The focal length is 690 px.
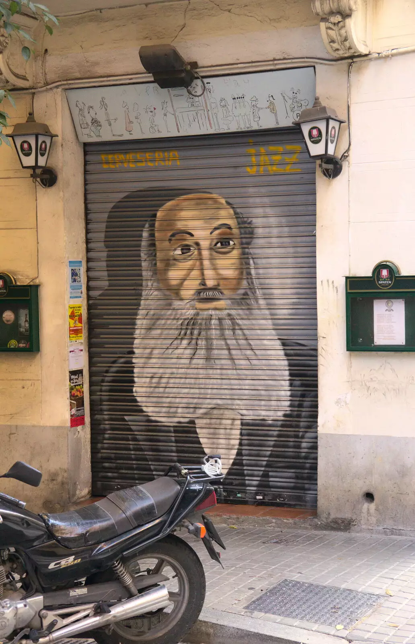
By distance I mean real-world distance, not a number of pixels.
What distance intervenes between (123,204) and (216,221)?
1.08 m

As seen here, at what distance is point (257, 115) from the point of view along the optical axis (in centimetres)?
662

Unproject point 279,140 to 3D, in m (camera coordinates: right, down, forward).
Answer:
(0.70, -1.77, 6.75)

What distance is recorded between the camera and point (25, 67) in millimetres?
7117

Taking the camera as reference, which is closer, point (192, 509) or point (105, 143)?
point (192, 509)

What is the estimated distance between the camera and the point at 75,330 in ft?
24.1

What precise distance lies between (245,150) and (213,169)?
0.39 metres

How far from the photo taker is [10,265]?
738 cm

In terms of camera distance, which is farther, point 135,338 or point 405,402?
point 135,338

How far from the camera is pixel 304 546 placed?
19.2 feet

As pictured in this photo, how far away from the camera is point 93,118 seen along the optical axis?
718 centimetres

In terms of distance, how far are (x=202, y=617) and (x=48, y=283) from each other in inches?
157

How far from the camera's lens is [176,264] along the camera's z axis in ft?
23.8

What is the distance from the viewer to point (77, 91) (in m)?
7.11

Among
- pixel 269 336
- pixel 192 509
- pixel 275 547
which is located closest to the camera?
pixel 192 509

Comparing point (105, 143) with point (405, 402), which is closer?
point (405, 402)

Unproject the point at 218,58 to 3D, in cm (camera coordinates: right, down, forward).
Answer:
(10, -249, 655)

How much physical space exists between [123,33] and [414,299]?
3.85m

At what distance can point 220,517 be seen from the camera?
6.72 metres

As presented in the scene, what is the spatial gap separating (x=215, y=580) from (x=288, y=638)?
1.07 meters

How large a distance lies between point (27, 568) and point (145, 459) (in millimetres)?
3566

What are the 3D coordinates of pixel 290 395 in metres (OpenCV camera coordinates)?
(0.82, 0.72, 6.82)

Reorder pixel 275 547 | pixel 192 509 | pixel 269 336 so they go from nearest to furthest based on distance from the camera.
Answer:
pixel 192 509, pixel 275 547, pixel 269 336
